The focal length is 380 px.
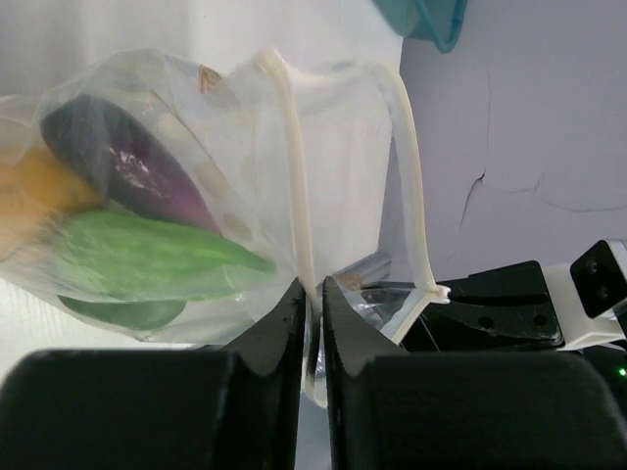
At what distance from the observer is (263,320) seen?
0.328 ft

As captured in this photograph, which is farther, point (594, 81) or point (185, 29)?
point (594, 81)

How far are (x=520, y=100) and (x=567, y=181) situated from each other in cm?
15.7

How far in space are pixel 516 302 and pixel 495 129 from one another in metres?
0.515

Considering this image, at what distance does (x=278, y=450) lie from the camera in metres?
0.070

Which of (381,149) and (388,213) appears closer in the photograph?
(381,149)

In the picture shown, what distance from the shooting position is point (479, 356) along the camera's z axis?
0.111ft

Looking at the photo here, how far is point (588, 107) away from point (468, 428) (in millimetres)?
731

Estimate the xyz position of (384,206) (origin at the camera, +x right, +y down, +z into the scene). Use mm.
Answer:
(148, -53, 809)

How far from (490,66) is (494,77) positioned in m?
0.021

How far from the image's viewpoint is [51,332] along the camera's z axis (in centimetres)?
28.4

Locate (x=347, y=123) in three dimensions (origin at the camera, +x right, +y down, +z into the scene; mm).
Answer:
(49, -158, 565)

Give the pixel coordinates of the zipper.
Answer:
(291, 147)

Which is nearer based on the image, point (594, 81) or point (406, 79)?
point (594, 81)

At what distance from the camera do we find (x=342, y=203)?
1.989 feet

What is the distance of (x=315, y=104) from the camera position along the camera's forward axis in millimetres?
491

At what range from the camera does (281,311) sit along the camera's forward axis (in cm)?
10.7

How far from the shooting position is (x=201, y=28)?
0.334m
